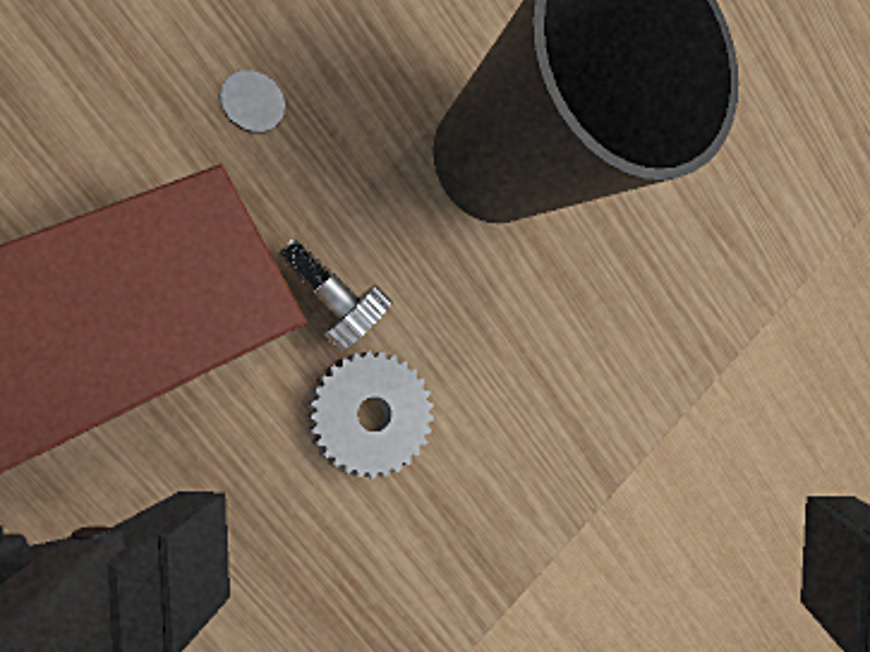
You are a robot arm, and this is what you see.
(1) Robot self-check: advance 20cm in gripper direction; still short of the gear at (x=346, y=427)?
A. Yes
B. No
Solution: B
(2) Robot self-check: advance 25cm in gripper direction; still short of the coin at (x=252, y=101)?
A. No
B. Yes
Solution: A
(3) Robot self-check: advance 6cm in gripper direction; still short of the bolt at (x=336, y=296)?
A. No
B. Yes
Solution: B
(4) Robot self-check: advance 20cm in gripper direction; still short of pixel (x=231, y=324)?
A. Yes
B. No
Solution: B
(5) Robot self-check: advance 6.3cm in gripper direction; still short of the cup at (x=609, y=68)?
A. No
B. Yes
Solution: B
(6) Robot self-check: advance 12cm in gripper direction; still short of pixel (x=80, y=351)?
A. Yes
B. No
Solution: B
